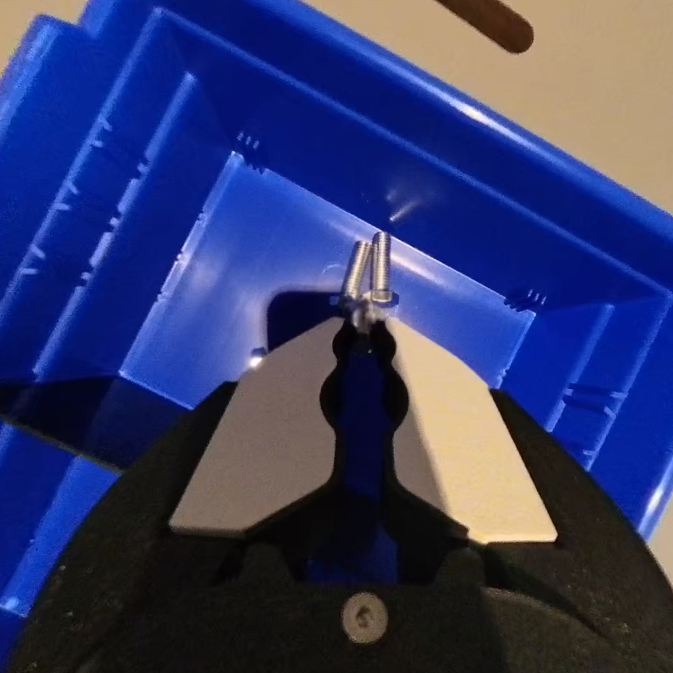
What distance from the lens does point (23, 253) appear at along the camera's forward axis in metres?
0.130

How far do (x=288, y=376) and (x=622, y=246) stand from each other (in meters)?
0.116

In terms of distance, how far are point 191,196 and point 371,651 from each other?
0.193 meters

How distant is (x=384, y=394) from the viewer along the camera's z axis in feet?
0.340

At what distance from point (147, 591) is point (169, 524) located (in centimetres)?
1.0

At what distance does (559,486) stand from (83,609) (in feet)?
0.248

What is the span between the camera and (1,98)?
0.107 m

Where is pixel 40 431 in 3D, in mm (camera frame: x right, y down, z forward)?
(-92, 30, 128)

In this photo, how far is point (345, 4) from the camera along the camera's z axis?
0.688ft

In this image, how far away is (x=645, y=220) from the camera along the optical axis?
0.355 feet

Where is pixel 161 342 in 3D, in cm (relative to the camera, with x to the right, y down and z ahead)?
(-8.8, 0.3, 20.6)

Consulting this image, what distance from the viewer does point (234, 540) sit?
6.2 cm

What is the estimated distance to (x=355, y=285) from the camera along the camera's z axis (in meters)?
0.166

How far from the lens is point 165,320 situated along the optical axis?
0.206 meters

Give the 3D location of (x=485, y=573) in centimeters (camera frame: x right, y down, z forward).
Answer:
(2.4, 3.7, 5.8)

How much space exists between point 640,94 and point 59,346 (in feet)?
1.034

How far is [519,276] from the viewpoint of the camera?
0.578 feet

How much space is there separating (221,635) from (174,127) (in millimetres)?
170
